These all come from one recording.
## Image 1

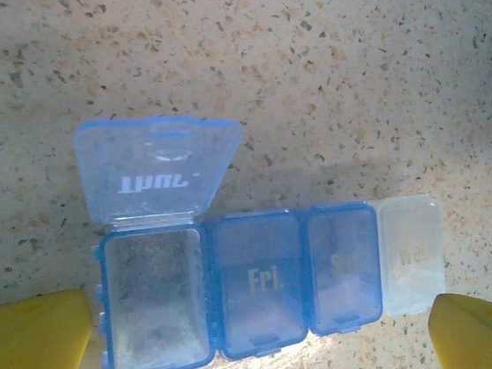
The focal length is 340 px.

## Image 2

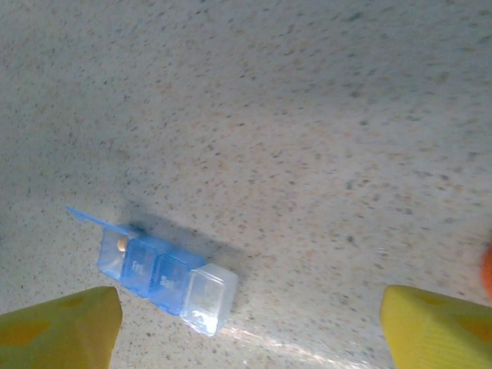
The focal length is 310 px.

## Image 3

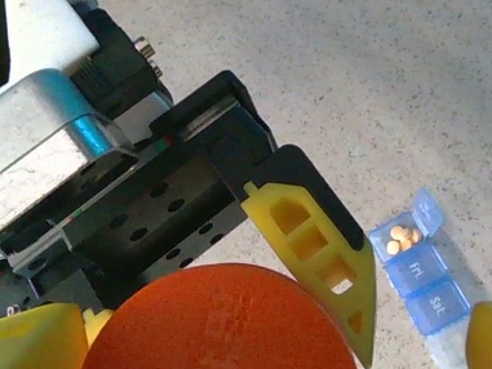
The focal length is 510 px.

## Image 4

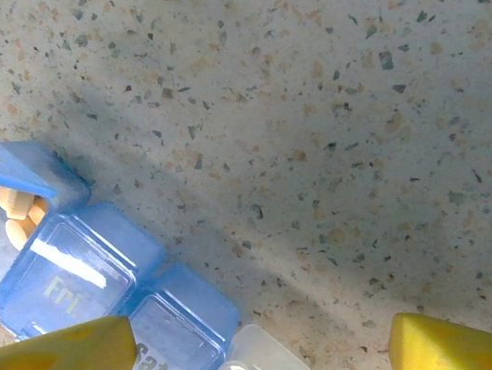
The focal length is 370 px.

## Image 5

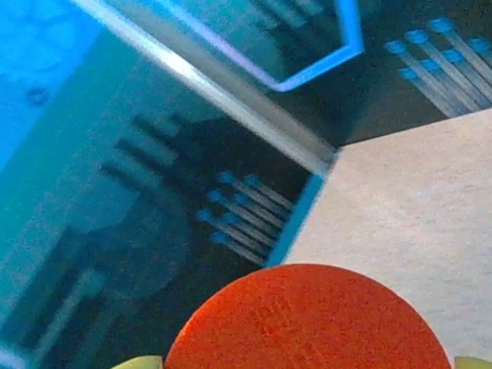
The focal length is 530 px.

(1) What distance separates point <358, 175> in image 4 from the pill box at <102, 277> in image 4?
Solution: Approx. 7.2 cm
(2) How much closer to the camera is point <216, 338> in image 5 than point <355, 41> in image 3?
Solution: 38.3 cm
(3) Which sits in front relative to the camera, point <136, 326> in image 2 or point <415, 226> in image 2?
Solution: Point <415, 226> in image 2
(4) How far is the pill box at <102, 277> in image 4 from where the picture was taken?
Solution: Approx. 9.4 cm
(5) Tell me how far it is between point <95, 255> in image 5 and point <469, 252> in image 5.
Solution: Approx. 53.4 cm
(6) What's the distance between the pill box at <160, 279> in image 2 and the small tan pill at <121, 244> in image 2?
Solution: Approx. 5.5 cm
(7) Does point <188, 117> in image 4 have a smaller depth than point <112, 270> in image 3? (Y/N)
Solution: Y
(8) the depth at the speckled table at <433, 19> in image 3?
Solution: Approx. 43.7 cm
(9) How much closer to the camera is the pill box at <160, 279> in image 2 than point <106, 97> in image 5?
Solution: 60.9 cm
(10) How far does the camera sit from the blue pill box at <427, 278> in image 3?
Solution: Approx. 36.7 cm
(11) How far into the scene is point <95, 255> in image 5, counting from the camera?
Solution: Approx. 79.4 cm
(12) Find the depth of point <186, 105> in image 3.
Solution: Approx. 16.9 cm
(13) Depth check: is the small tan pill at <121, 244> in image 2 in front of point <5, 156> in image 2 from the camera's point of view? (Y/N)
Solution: Y
